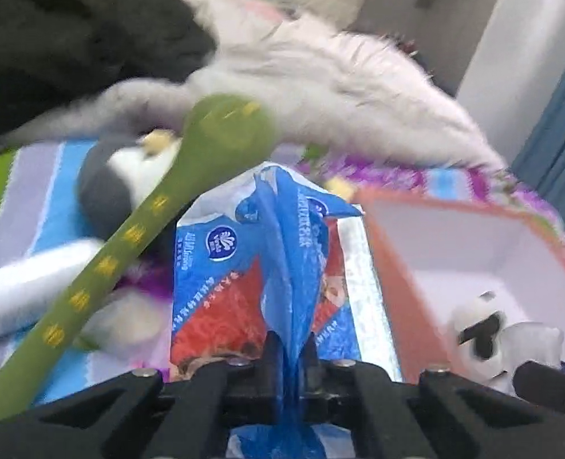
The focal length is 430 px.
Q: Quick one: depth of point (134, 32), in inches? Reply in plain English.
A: Point (134, 32) sits 25.0 inches from the camera.
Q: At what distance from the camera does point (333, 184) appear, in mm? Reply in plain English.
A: Point (333, 184) sits 518 millimetres from the camera.
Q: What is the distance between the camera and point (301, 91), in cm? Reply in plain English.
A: Measured from the camera, point (301, 91) is 72.6 centimetres away.
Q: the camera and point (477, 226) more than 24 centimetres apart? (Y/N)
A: Y
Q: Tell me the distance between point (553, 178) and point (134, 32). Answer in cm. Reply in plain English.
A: The distance from point (553, 178) to point (134, 32) is 238.7 centimetres.
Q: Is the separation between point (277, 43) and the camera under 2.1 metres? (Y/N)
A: Y
